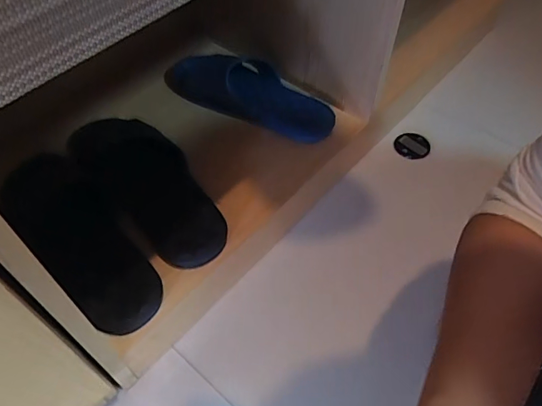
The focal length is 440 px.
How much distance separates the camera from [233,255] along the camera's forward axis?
1.841 feet

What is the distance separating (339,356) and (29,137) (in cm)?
48.8

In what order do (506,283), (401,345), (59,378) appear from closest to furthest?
(506,283)
(59,378)
(401,345)

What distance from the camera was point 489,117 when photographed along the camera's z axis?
1124mm

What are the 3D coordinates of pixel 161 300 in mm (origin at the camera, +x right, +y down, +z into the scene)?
(-123, 110, 492)

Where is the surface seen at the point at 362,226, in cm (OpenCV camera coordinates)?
(13.9, 3.6, 68.1)

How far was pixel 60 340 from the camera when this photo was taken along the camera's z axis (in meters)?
0.345

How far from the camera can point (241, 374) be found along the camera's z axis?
0.536 m

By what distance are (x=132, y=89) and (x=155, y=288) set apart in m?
0.322

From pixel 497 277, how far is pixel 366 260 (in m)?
0.367

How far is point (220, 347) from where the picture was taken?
0.556m

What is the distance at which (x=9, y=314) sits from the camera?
0.926ft

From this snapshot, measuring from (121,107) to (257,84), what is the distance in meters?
0.207

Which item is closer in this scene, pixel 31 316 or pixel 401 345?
pixel 31 316

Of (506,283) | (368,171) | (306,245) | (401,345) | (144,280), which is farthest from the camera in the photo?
(368,171)

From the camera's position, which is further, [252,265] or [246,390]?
[252,265]

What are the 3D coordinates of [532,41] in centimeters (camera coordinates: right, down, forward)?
(61.8, -38.2, 106.5)

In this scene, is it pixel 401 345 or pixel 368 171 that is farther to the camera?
pixel 368 171

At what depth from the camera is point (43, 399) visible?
0.371 meters

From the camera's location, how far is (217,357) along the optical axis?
546 millimetres

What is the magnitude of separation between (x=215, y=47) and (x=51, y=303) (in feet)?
1.754

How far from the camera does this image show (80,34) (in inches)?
8.86

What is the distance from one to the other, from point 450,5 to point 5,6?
900 millimetres
